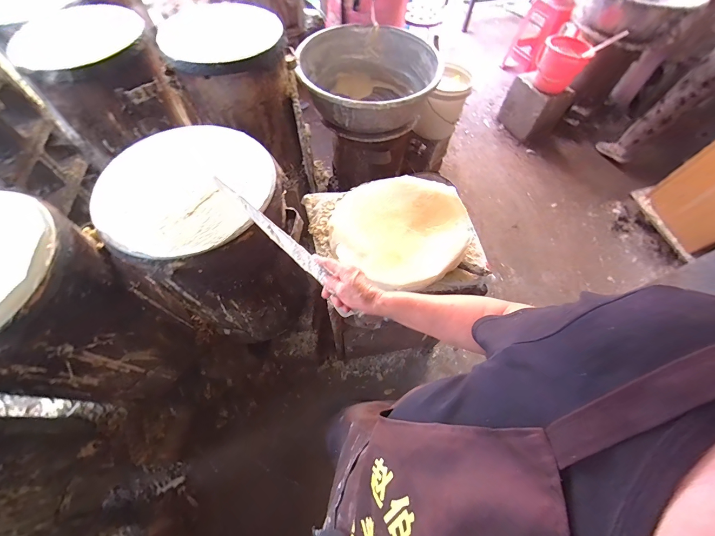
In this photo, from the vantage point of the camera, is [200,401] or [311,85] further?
[200,401]

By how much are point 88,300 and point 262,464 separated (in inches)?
34.58

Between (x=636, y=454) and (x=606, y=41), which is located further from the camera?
(x=606, y=41)

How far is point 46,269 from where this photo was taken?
583 mm

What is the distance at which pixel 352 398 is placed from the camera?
131.9 cm

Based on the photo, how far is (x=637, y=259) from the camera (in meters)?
1.603

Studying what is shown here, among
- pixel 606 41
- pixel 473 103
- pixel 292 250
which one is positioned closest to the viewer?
pixel 292 250

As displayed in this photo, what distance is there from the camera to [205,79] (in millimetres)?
913

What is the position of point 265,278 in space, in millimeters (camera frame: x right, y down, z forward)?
(-247, 28, 822)

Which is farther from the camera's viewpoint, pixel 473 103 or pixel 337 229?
pixel 473 103

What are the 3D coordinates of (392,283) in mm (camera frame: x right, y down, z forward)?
(94, 41, 814)

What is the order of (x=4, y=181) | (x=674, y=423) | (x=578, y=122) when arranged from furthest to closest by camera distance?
(x=578, y=122), (x=4, y=181), (x=674, y=423)

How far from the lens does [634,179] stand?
1949 mm

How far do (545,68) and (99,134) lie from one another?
6.999 feet

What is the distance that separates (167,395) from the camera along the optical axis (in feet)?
3.595

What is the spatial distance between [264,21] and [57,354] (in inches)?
42.99

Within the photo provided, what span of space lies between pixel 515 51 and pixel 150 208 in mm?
2690

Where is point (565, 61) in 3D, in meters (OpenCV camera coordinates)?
(1.115, -1.103, 1.640)

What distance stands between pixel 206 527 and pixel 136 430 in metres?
0.424

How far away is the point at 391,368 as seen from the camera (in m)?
1.392

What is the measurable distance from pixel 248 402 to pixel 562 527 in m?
1.307

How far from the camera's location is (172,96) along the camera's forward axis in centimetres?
114.7

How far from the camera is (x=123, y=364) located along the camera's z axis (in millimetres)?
816
